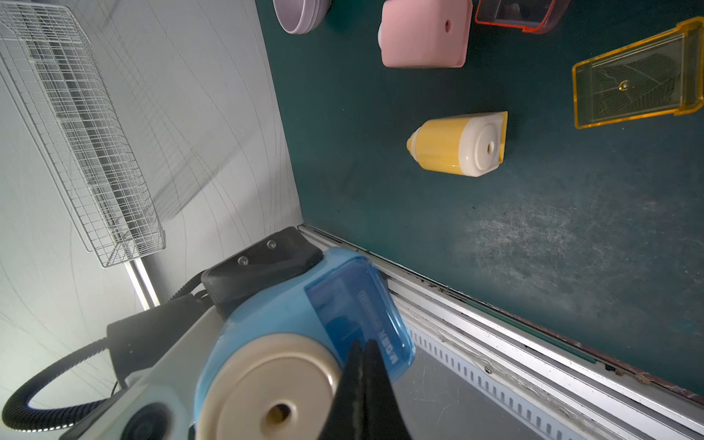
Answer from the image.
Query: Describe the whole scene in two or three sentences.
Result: A dark green surface holds several plastic items, including a yellow and white bottle-like object, a pink item and some coloured containers. A wire basket is against a pale wall on the left, and a light blue and white robot arm with a black cable reaches in from the lower left. A metal rail runs along the edge of the green surface.
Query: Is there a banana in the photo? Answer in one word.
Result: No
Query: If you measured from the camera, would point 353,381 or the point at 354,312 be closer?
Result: Point 353,381
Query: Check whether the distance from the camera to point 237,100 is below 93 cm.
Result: Yes
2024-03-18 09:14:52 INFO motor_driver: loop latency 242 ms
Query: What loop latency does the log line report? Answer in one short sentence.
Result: The log line reports a loop latency of 242 ms.
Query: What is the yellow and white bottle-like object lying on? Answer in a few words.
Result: On the dark green surface.
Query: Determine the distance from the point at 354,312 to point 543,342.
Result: 29.6 cm
